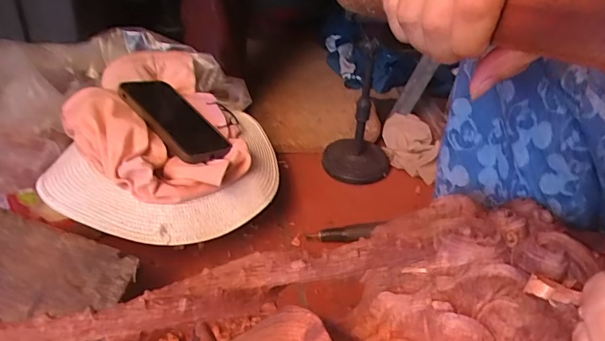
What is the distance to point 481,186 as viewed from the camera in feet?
1.49

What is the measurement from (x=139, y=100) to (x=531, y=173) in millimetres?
447

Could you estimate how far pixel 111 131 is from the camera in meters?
0.53

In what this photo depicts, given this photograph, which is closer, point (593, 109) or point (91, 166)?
point (593, 109)

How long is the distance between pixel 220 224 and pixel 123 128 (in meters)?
0.16

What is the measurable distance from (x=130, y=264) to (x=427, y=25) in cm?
37.3

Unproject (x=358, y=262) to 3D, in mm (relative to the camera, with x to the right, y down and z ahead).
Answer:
(31, 50, 251)

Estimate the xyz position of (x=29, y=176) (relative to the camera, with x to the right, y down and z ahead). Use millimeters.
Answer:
(-355, 8, 598)

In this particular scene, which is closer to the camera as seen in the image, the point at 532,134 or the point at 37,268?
the point at 532,134

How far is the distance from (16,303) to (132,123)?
22.2 centimetres

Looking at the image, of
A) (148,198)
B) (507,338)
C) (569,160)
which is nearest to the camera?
(507,338)

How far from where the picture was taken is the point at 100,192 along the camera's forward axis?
1.699ft

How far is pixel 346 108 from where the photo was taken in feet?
2.95

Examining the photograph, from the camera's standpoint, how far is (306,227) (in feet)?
2.09

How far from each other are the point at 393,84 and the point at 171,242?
27.30 inches

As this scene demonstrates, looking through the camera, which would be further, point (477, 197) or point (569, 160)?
point (477, 197)

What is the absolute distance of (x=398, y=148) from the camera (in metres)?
0.78

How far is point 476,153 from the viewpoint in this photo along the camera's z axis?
1.462 feet

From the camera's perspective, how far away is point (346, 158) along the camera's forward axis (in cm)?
74.1

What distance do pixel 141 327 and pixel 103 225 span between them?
0.34 metres

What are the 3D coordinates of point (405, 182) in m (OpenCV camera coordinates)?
(0.167, 0.019, 0.745)

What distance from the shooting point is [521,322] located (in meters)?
0.25

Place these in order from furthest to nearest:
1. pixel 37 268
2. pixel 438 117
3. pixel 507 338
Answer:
pixel 438 117 → pixel 37 268 → pixel 507 338
